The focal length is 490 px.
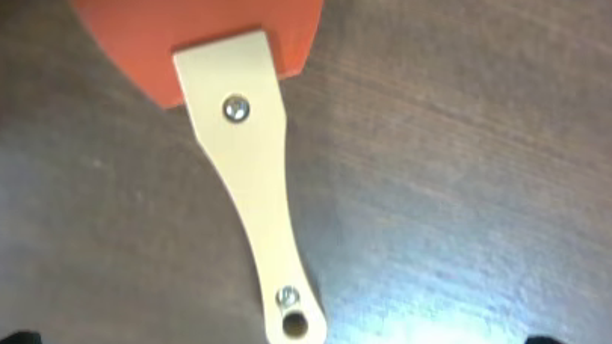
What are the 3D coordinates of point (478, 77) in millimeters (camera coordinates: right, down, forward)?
(67, -37, 196)

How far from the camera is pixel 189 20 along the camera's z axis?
17.1 cm

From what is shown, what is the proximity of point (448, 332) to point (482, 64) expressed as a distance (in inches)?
4.52

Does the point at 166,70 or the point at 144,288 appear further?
the point at 144,288

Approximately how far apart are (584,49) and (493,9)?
4.0 centimetres

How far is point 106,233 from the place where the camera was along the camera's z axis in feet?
0.642

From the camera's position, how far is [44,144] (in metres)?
0.187

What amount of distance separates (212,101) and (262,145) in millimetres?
24

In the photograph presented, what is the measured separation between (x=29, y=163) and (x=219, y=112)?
0.269ft

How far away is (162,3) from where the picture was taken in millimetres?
170

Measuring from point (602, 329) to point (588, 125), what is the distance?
0.093 m

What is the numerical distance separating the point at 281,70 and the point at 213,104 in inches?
1.08

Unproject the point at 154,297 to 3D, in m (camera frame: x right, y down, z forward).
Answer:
(-0.064, 0.053, 0.203)

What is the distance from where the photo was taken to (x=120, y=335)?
20.5cm

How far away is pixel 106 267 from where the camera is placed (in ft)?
0.651

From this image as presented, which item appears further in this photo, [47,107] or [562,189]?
[562,189]

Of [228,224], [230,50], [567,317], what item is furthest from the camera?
[567,317]

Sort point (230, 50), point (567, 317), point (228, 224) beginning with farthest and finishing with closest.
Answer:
point (567, 317) > point (228, 224) > point (230, 50)

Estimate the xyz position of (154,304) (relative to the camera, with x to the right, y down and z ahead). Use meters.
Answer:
(-0.064, 0.056, 0.203)

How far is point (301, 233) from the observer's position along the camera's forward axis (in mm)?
202

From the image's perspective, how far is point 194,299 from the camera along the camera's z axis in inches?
8.04

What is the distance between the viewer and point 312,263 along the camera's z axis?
8.08 inches
